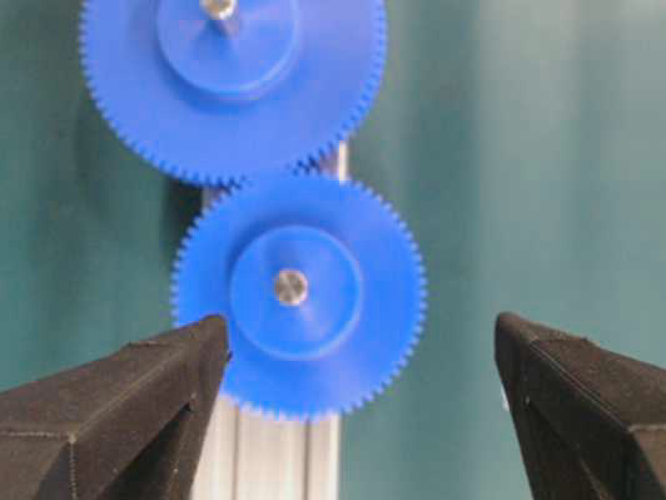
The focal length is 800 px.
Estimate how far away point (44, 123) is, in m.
0.375
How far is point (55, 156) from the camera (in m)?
0.374
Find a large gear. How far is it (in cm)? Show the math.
Location: (219, 107)
Edges: (92, 92), (376, 92)
Size in pixels = 376 - 92 = 284 px
Real size ≈ 11.6 cm
Depth = focal length × real size / size in pixels = 800 × 11.6 / 284 = 32.7 cm
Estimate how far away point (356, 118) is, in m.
0.327
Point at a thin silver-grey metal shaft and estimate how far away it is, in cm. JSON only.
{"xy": [225, 24], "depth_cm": 29.9}
